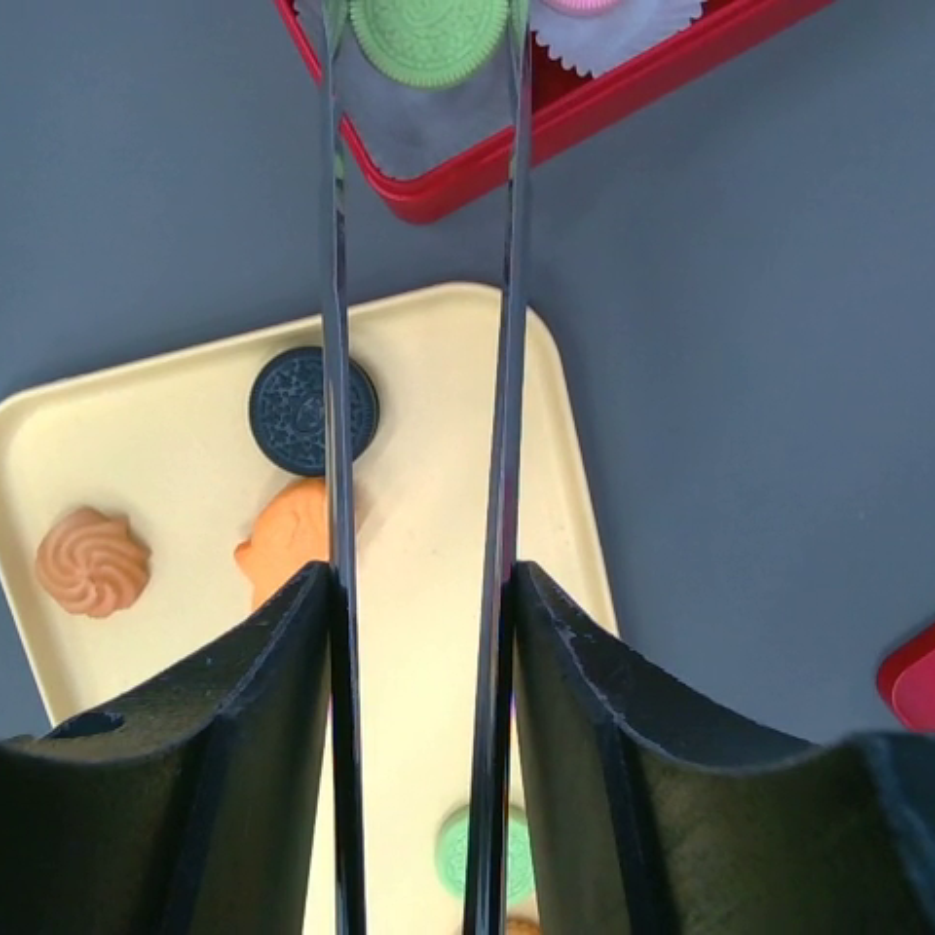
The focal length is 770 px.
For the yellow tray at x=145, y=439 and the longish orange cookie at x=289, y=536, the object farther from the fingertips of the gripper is the yellow tray.
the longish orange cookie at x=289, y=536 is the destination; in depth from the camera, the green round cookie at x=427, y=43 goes farther
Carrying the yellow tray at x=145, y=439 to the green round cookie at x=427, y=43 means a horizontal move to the right in the frame.
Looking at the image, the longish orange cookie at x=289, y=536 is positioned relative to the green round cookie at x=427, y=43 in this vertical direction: down.
